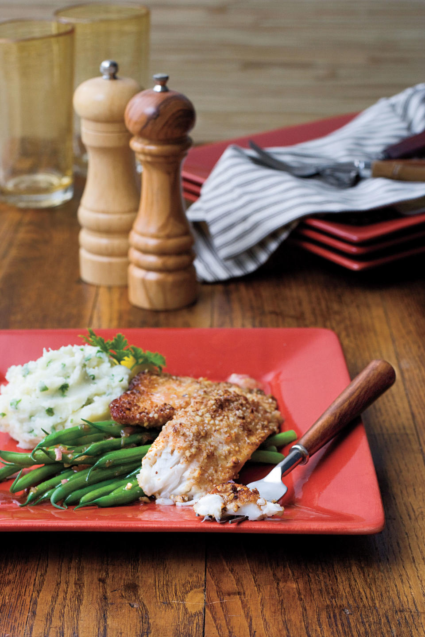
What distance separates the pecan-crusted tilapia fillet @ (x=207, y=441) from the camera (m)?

0.659 meters

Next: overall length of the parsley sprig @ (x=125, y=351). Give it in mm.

64 millimeters

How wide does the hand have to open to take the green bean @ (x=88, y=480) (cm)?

0.9 centimeters

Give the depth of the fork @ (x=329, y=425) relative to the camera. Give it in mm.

674 millimeters

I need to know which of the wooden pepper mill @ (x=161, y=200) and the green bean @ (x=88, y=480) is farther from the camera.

the wooden pepper mill

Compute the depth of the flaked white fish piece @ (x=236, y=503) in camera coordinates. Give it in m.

0.606 meters

